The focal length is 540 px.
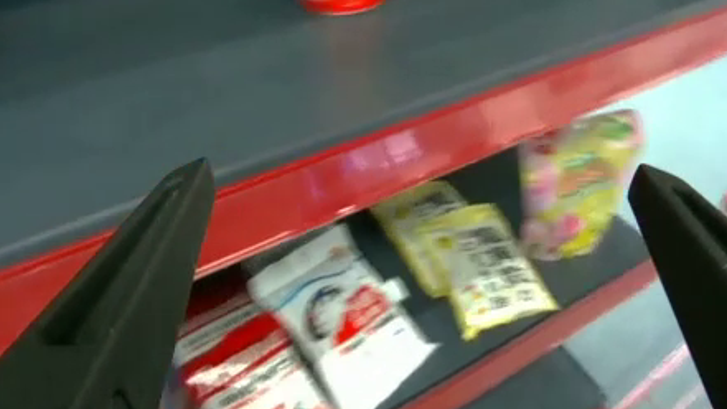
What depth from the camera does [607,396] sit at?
979mm

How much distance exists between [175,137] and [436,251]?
18.86 inches

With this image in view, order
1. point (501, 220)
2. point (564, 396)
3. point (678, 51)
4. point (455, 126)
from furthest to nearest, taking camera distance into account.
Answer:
point (564, 396)
point (501, 220)
point (678, 51)
point (455, 126)

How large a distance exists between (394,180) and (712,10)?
11.88 inches

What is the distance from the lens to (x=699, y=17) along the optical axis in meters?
0.403

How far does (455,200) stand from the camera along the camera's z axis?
811 mm

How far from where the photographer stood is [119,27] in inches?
16.45

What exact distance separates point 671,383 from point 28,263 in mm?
1187

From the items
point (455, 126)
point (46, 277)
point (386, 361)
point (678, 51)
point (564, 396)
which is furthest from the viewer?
point (564, 396)

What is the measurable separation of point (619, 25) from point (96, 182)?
14.10 inches

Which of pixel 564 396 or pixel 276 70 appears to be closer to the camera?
pixel 276 70

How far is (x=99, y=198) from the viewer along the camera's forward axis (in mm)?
281

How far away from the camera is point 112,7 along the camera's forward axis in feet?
1.465

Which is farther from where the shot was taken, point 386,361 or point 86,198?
point 386,361

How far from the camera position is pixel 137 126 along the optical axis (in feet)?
1.061

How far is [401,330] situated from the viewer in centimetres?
65.4

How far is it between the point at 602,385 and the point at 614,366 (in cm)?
5.4

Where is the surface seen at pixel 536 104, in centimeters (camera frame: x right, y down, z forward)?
(11.5, -6.5, 35.4)

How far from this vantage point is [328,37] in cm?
38.8

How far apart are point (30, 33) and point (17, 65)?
0.048m

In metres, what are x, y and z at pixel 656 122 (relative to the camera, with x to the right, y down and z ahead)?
(1.016, -0.280, 1.817)

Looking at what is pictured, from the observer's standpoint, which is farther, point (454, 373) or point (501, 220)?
point (501, 220)

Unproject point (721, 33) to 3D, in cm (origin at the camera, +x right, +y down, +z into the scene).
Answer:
(28.8, -13.7, 42.0)
